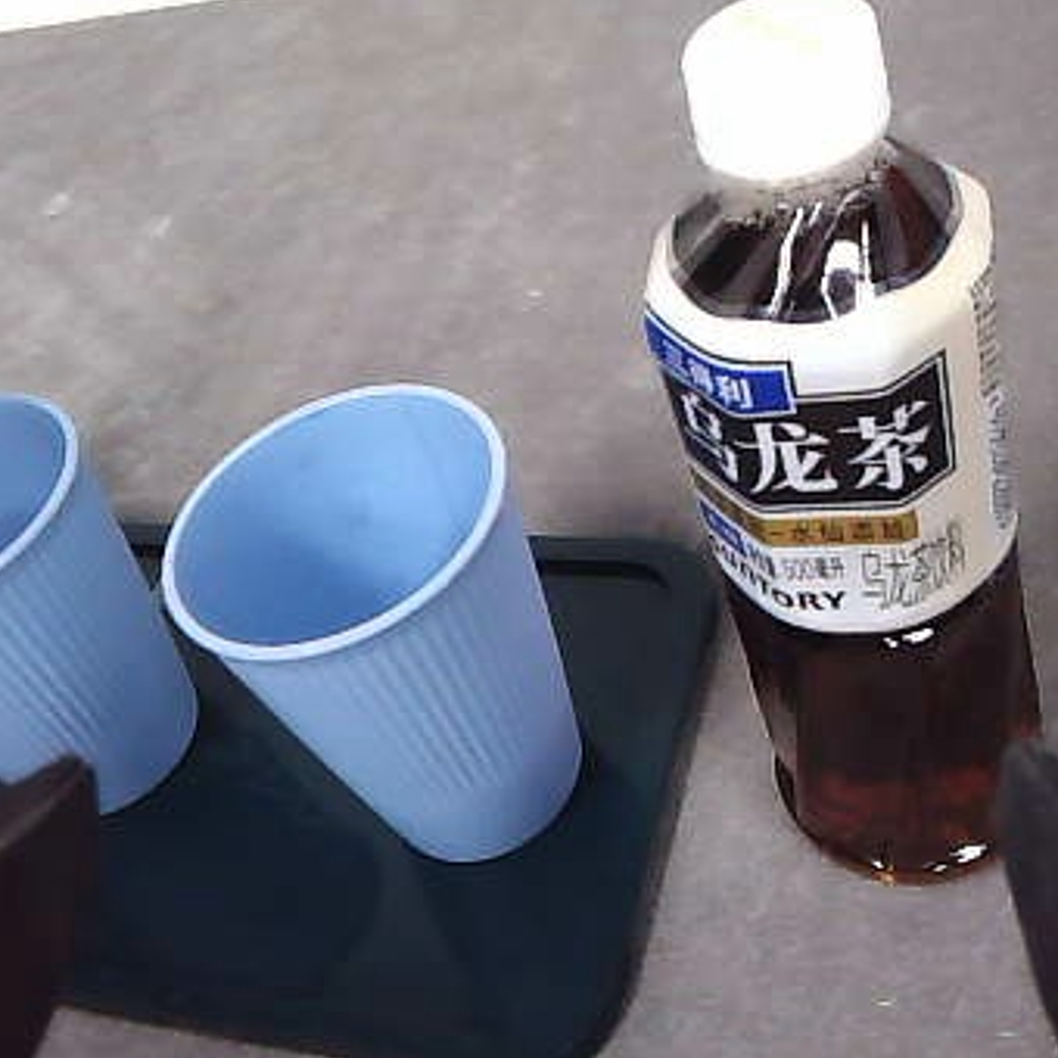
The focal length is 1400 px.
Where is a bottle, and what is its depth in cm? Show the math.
Location: (823, 322)
Opposite edges: (685, 451), (1007, 420)
Size in the image = √((1007 - 685)² + (451 - 420)²) = 323 px
True size ≈ 5.6 cm
Depth = focal length × true size / size in the image = 1400 × 5.6 / 323 = 24.3 cm
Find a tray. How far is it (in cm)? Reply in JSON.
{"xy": [262, 913], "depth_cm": 37.2}
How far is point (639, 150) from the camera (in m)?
0.587
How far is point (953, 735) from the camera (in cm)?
29.5
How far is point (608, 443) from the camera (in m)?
0.468
